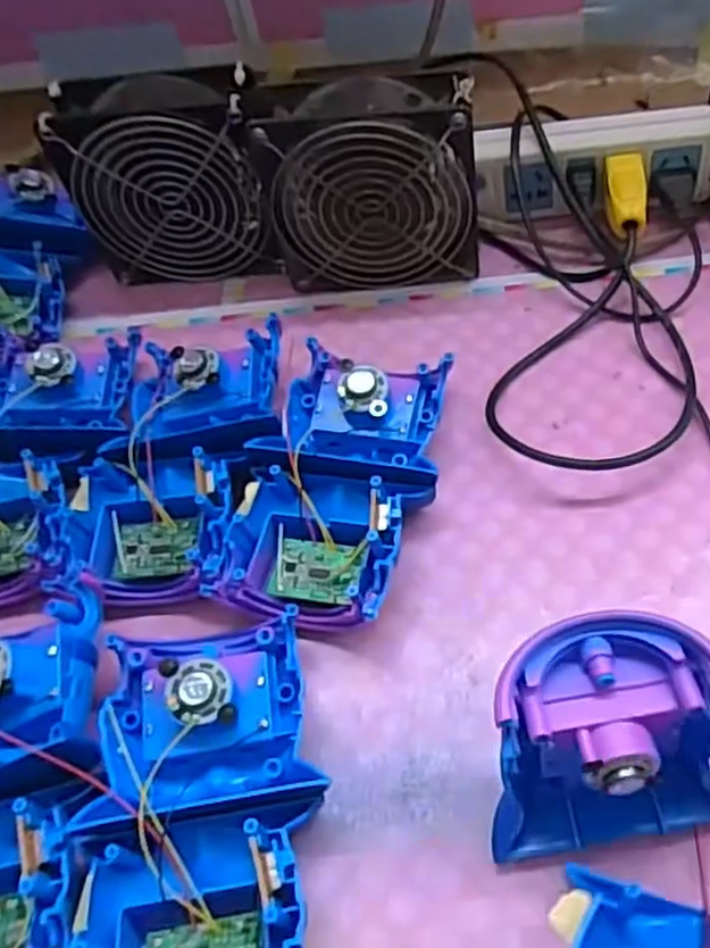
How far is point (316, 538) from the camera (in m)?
0.36
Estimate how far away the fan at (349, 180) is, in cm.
47.2
